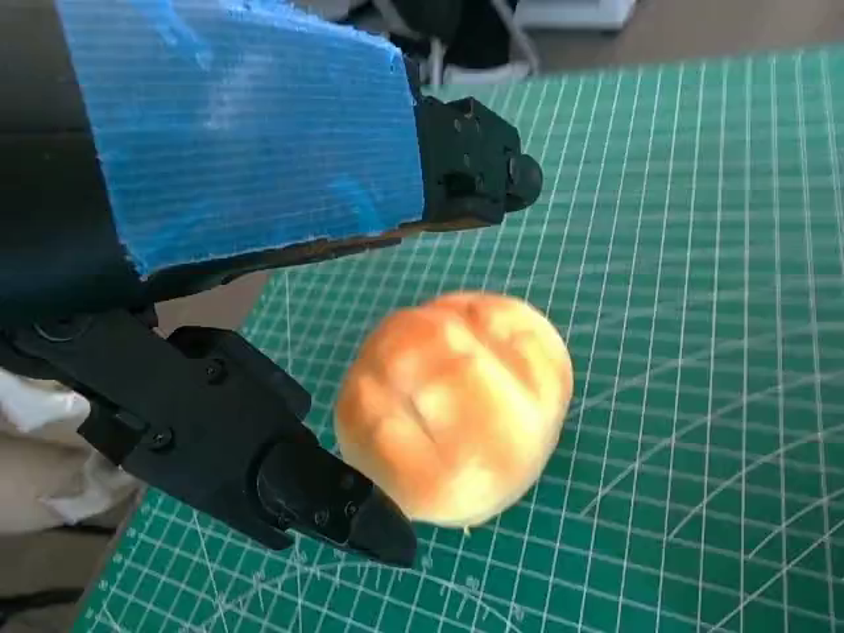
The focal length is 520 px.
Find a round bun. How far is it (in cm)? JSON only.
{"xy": [455, 408], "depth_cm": 14.1}
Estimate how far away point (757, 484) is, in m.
0.15
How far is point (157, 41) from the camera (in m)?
0.06
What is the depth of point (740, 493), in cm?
14.9
